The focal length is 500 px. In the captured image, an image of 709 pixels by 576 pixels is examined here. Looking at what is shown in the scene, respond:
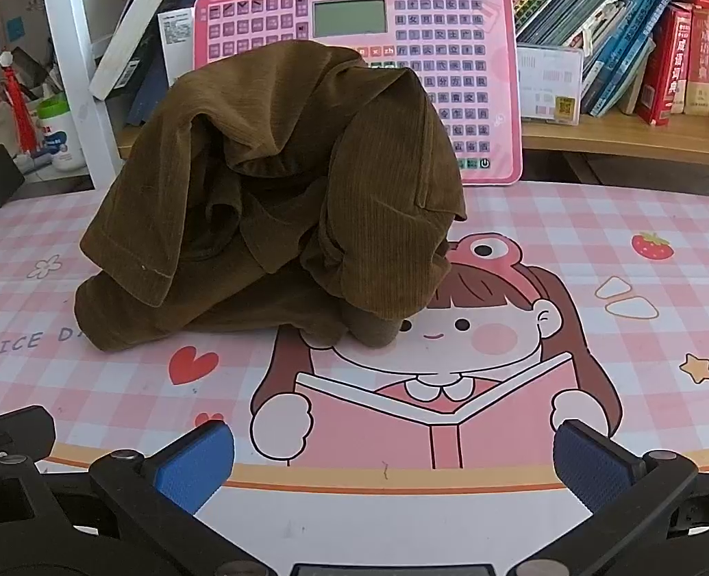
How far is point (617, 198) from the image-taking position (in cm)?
43.5

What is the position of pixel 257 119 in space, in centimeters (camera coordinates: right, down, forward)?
(-5.4, -9.3, 27.0)

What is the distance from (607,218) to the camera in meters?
0.409

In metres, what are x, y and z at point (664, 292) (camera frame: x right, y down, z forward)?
(0.224, 0.002, 0.323)

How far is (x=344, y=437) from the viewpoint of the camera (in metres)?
0.258

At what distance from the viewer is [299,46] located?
31.0cm

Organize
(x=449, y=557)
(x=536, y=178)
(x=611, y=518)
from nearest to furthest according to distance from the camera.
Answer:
(x=611, y=518) → (x=449, y=557) → (x=536, y=178)

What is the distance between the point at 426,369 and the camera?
291 millimetres

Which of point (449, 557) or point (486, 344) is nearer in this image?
point (449, 557)

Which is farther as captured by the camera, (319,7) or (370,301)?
(319,7)

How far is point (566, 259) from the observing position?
365mm

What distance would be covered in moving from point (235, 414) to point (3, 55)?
1.826 ft

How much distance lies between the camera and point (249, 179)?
314mm

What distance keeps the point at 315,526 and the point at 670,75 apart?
0.547 metres

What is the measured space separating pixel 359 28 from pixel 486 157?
0.566 feet

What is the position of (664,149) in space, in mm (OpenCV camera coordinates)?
(318, -147, 446)

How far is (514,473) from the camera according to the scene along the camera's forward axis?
9.05 inches

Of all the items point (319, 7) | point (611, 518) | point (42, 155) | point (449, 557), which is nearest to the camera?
point (611, 518)

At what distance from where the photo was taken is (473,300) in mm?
336

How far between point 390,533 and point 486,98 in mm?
384

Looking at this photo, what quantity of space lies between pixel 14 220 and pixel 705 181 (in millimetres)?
846

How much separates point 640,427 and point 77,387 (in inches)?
13.54

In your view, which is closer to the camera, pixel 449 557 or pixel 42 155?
pixel 449 557
